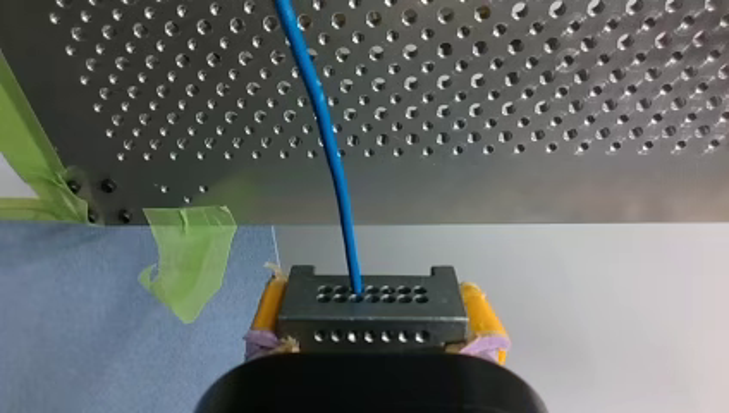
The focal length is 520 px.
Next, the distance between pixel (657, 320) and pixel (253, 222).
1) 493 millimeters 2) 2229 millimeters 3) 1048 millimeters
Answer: 1
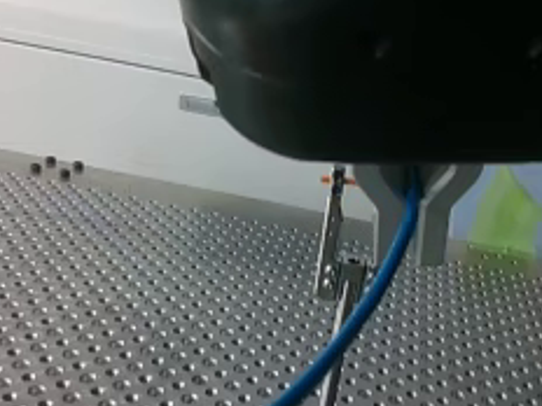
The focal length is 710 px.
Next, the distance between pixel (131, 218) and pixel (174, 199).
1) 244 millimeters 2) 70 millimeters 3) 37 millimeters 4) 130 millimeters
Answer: 2
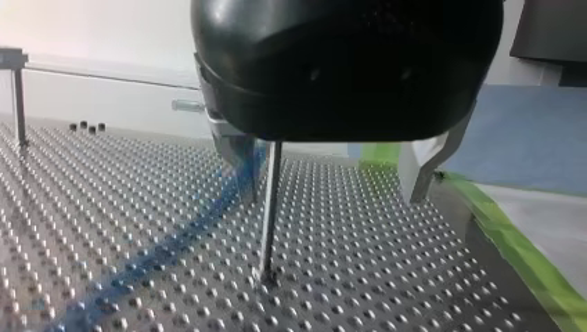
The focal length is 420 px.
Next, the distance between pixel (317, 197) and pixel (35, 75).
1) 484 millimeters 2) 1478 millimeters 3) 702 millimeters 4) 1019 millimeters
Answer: 4
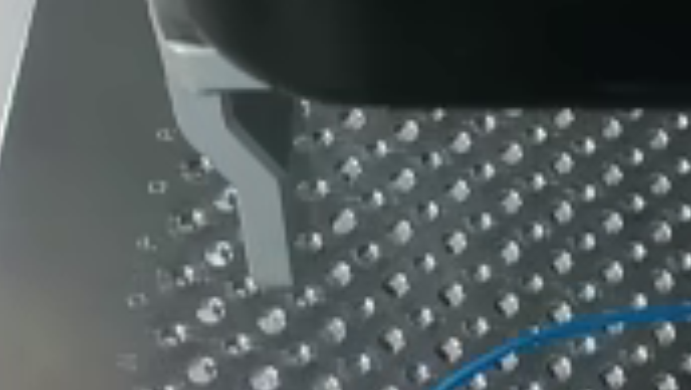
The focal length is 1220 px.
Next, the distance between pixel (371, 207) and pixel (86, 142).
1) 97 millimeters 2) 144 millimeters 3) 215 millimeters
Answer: 1
